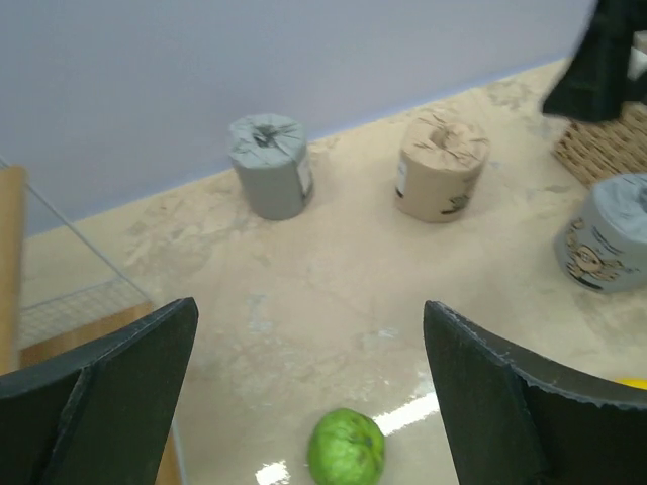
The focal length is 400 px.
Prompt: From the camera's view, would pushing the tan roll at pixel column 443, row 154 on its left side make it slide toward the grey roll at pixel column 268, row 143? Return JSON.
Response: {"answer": "no"}

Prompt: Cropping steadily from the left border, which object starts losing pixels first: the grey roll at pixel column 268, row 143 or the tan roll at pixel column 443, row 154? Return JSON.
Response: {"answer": "the grey roll"}

